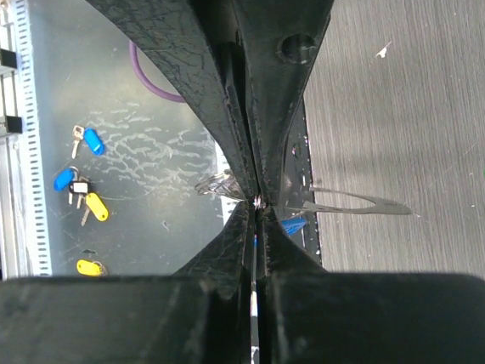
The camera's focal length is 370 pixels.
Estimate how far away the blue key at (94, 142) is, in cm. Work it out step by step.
Actual size ≈ 4.9 cm
Edge pixels: (86, 128), (101, 154)
Size in pixels = sqrt((101 - 86)^2 + (154 - 128)^2) = 30 px
Distance = focal length * actual size / size in pixels = 370 * 4.9 / 30 = 60.4 cm
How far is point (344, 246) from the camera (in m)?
0.444
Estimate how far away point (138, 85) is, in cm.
54.8
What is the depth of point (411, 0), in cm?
41.4
